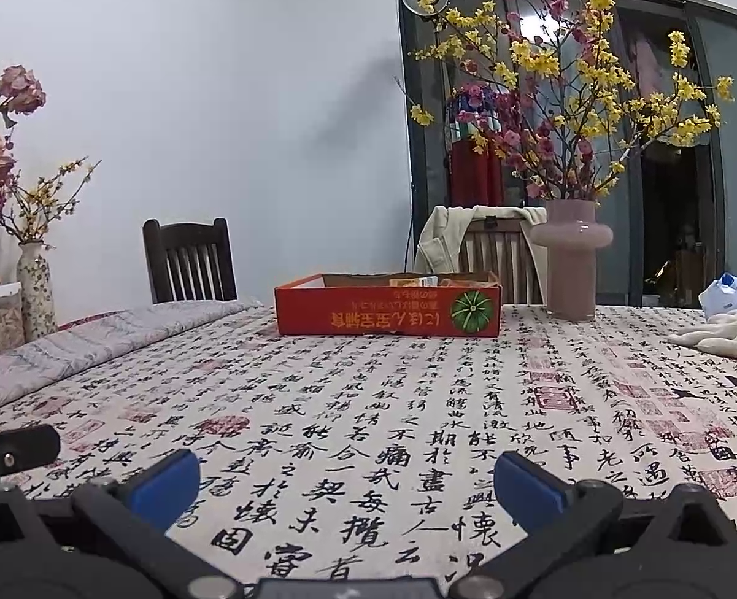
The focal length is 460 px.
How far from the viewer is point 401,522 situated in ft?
0.693

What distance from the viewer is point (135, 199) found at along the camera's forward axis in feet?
3.603

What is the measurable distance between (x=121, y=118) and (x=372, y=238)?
1367 mm

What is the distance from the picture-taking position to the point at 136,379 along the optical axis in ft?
1.533

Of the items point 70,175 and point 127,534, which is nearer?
point 127,534

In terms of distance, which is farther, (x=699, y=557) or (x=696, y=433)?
(x=696, y=433)

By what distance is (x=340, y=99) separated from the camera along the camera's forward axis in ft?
7.013

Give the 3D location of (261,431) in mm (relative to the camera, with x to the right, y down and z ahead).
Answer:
(-81, 99, 328)

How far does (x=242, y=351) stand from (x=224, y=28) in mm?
1521

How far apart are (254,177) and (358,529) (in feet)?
5.872

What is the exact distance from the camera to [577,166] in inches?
27.47

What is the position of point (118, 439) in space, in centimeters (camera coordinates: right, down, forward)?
(-19.8, 10.7, 31.0)

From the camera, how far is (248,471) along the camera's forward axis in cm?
26.7

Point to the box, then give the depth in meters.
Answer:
[386,307], 0.629 meters

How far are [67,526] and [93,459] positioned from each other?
0.852ft

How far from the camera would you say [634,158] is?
6.402 ft

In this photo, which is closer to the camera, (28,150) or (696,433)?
(696,433)

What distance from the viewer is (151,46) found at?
1.101 meters
